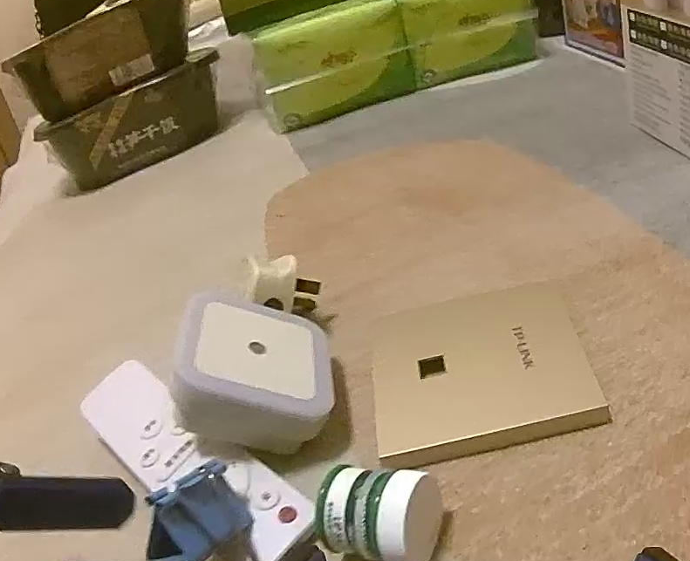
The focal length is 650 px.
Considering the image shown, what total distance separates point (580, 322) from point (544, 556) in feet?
0.390

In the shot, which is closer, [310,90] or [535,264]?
[535,264]

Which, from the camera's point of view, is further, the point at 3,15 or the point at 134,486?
the point at 3,15

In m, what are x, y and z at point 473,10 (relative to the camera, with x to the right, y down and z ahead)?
(0.106, -0.255, 0.565)

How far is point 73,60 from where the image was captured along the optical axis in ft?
1.894

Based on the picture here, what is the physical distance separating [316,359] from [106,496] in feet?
0.347

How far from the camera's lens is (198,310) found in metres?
0.269

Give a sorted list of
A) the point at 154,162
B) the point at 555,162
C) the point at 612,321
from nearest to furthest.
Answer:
1. the point at 612,321
2. the point at 555,162
3. the point at 154,162

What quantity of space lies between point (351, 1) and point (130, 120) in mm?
237

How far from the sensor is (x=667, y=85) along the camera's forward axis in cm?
37.3

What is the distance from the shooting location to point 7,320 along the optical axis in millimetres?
463

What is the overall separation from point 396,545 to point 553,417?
7.9 centimetres

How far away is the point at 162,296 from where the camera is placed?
0.404m

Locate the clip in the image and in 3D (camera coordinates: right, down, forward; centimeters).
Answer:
(198,510), at (-5.0, 7.3, 20.1)

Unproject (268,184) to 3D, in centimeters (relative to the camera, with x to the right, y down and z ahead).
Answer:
(-6.0, -7.4, 49.6)

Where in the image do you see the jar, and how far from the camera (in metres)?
[381, 506], 0.188 metres

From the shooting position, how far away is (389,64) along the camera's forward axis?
0.574 m

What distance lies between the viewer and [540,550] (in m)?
0.189

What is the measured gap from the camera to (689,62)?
13.41 inches
